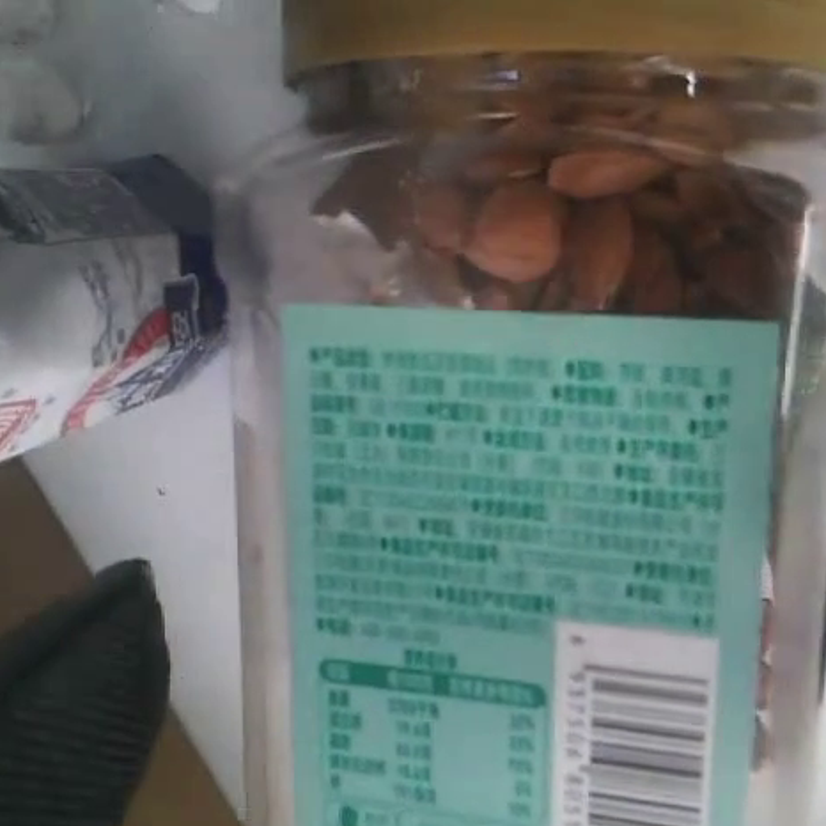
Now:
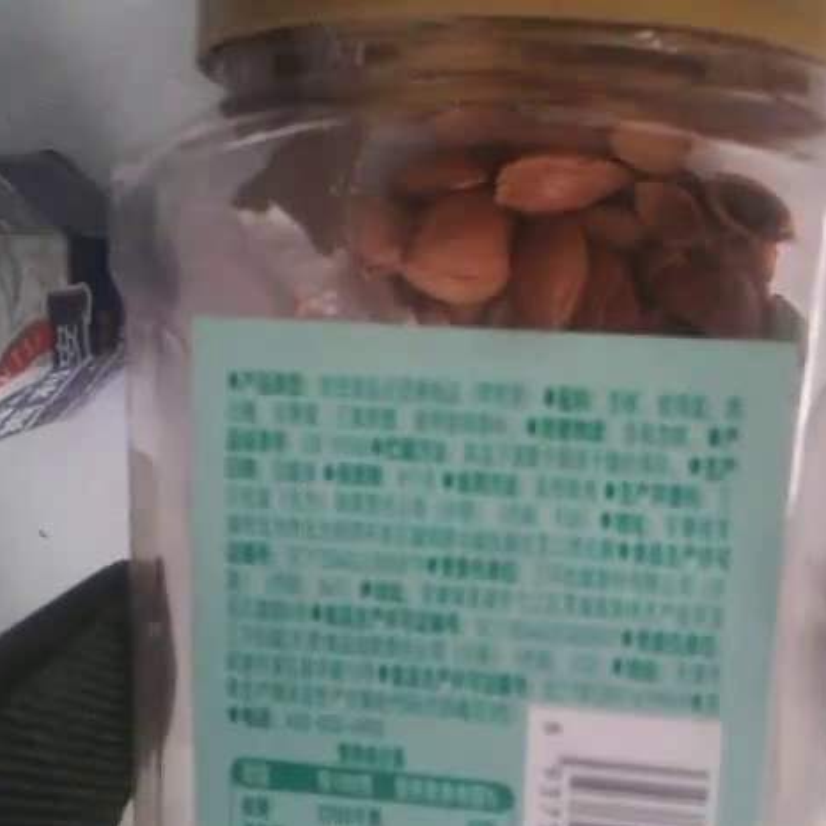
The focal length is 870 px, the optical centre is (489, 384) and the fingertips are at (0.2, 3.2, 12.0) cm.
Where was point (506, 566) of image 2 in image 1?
[536, 508]
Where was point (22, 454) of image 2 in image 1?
[144, 424]
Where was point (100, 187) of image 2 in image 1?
[203, 190]
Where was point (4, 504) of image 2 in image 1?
[127, 466]
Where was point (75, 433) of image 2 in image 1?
[186, 404]
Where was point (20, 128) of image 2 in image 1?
[130, 137]
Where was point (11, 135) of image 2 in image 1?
[123, 143]
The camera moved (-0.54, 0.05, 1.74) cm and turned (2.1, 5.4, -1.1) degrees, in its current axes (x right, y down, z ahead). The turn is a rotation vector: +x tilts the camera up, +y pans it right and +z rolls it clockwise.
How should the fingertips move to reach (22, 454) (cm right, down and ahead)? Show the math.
In image 1: (144, 424)
Lens distortion: small, but there's too little parallax to triangulate reliably
Estimated depth: about 18.8 cm
Right of the camera = (x - centre x) * depth / focal length = (22 - 489) * 18.8 / 870 = -10.1 cm
Down from the camera = (y - centre y) * depth / focal length = (454 - 384) * 18.8 / 870 = 1.5 cm
From the fingertips = (right, down, depth) - fingertips = (-10.1, 1.5, 18.8) - (0.2, 3.2, 12.0) = (-10.3, -1.7, 6.8) cm
Would closing now pinch that exact spot? no
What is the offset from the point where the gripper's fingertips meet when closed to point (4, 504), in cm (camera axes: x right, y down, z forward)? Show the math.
In image 1: (127, 466)
Lens distortion: small, but there's too little parallax to triangulate reliably
Estimated depth: about 19.1 cm
Right of the camera: about -10.5 cm
Down from the camera: about 2.6 cm
From the fingertips = (right, down, depth) - fingertips = (-10.5, 2.6, 19.1) - (0.2, 3.2, 12.0) = (-10.7, -0.6, 7.1) cm
Would closing now pinch that exact spot? no
